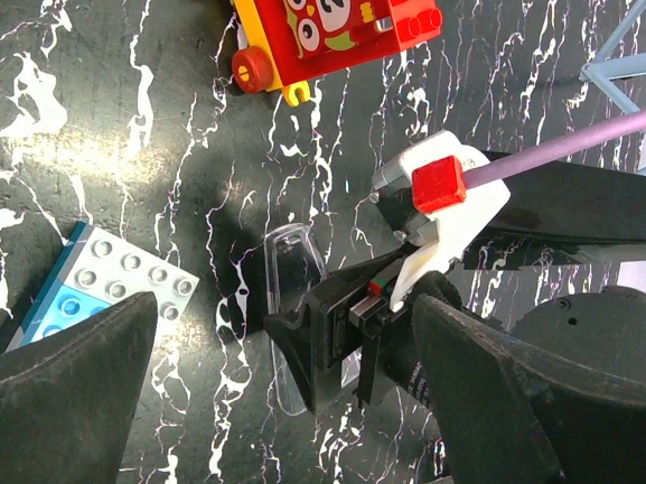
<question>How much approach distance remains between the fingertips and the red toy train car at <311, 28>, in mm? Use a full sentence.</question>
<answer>In the gripper's forward direction, the gap from the tips to the red toy train car at <311, 28> measures 171 millimetres.</answer>
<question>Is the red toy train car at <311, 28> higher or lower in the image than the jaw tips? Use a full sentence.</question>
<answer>In the image, the red toy train car at <311, 28> appears higher than the jaw tips.</answer>
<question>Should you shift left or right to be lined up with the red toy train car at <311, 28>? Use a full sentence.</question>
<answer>Measured against the claw, the red toy train car at <311, 28> lies right.</answer>
